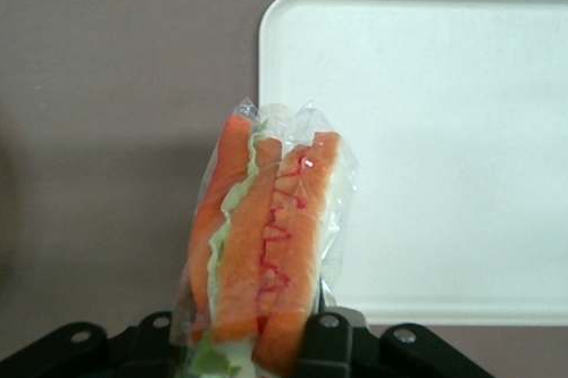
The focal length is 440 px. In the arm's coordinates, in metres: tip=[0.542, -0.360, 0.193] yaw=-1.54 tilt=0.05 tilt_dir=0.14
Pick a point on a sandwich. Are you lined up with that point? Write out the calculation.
Sandwich: at (261, 254)
Spot straight below the gripper: (258, 286)
Offset right in the picture ≈ 0.004 m
Offset up in the picture ≈ 0.026 m
Picture right, in the arm's axes = (cos(yaw), sin(yaw)) = (cos(-1.54), sin(-1.54)) = (0.031, -1.000)
Picture up, in the arm's axes = (-sin(yaw), cos(yaw)) = (1.000, 0.031)
Move = offset right × picture right + offset up × picture up = 0.004 × (0.031, -1.000) + 0.026 × (1.000, 0.031) = (0.026, -0.003) m
Target = tip + move = (0.542, -0.360) + (0.026, -0.003) = (0.568, -0.363) m
Distance to move = √(0.026² + (-0.003)²) = 0.026 m
Lined up (within 0.02 m)? 0.026 ≥ 0.02, so no
